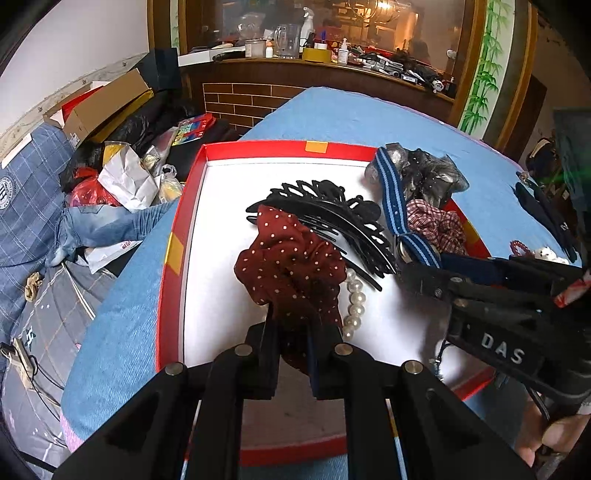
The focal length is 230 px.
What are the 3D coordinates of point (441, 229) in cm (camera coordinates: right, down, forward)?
(12.8, -1.6, 16.7)

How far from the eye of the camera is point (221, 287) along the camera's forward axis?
0.148 m

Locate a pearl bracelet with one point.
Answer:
[357,306]

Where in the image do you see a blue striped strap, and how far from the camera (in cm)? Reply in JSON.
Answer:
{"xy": [395, 206], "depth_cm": 17.1}

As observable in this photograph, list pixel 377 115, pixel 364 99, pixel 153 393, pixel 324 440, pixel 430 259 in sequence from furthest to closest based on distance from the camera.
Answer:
pixel 364 99, pixel 377 115, pixel 430 259, pixel 324 440, pixel 153 393

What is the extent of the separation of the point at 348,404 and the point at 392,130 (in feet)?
1.508

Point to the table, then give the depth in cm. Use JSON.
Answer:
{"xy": [295, 117], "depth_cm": 37.0}

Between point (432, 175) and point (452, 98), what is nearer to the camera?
point (432, 175)

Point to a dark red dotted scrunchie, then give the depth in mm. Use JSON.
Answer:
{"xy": [287, 266], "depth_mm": 114}

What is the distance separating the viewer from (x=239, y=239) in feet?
0.571

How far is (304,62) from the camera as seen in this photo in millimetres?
609

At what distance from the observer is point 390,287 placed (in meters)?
0.157

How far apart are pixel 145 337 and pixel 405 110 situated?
2.441 ft

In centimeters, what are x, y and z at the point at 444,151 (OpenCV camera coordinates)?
(31.1, -19.8, 36.1)

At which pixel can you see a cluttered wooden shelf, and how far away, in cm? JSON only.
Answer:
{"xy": [332, 55], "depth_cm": 60.3}

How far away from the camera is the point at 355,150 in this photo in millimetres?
245

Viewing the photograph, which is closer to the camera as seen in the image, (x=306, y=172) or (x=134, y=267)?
(x=134, y=267)

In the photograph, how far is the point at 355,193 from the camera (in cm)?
22.0

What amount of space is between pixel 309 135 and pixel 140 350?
0.340m

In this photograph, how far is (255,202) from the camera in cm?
19.4

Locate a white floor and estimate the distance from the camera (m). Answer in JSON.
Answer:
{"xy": [222, 259], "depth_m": 0.162}

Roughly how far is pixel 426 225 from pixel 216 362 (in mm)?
180

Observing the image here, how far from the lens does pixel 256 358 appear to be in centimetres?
7.5
